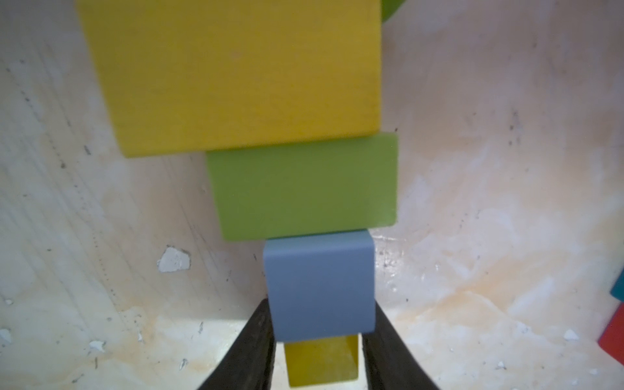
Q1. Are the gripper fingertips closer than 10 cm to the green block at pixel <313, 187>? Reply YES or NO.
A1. YES

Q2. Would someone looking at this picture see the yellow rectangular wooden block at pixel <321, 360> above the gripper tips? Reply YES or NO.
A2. NO.

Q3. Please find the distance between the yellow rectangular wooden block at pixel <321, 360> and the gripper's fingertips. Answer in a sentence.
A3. The distance from the fingertips to the yellow rectangular wooden block at pixel <321, 360> is 2.2 cm.

